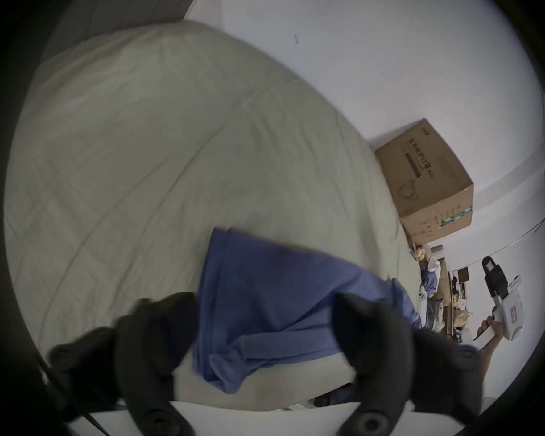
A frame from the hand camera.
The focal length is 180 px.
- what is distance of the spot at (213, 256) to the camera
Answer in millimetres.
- About 162mm.
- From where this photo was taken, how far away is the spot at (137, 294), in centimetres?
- About 10.8cm.
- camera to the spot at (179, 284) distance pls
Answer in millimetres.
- About 135mm.
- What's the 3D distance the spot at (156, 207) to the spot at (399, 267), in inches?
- About 29.0in.
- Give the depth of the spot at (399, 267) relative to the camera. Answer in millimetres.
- About 534mm.
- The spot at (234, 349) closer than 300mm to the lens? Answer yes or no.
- Yes.
